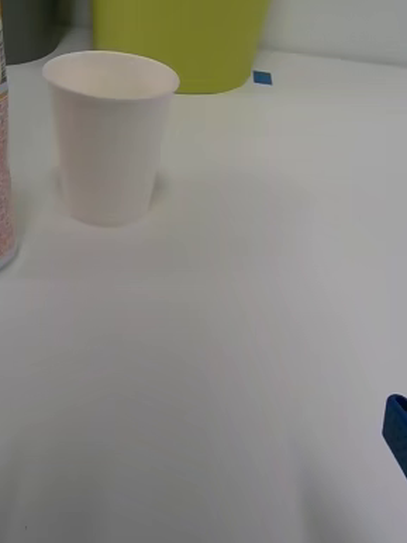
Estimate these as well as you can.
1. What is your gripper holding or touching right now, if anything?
Nothing that can be seen
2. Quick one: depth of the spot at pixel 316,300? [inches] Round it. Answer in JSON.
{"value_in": 12}
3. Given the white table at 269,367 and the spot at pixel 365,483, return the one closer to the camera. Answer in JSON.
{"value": "spot at pixel 365,483"}
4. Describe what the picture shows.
A plain white cup stands on a white surface, with a yellow-green container behind it, part of a pinkish cylindrical item at the left edge and a blue object at the right edge.
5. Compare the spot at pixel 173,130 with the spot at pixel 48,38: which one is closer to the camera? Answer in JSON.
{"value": "spot at pixel 173,130"}
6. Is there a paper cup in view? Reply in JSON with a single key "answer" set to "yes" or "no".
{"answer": "yes"}
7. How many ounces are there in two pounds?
There are 32 ounces in two pounds.
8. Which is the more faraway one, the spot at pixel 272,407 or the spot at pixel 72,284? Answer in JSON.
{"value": "spot at pixel 72,284"}
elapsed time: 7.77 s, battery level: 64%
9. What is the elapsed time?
7.77 s
